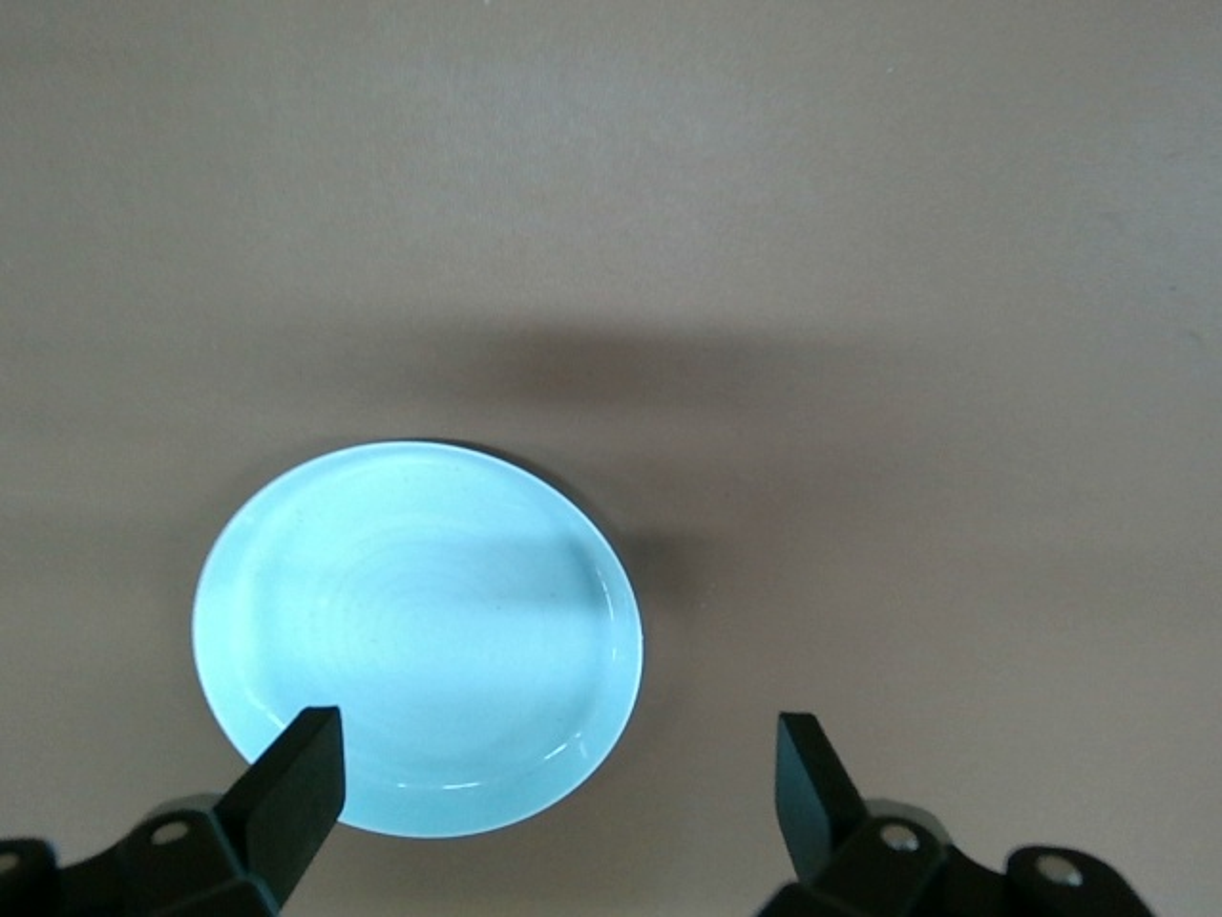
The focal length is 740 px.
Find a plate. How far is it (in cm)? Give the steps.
Pixel: (422, 587)
Endpoints: (235, 515), (604, 757)
Span in the image = √((604 − 235)² + (757 − 515)²) = 441 px
Real span ≈ 18.6 cm
Depth = focal length × real span / span in the image = 740 × 18.6 / 441 = 31.2 cm
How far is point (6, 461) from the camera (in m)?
0.298
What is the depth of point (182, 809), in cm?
11.5
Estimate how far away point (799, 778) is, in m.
0.130
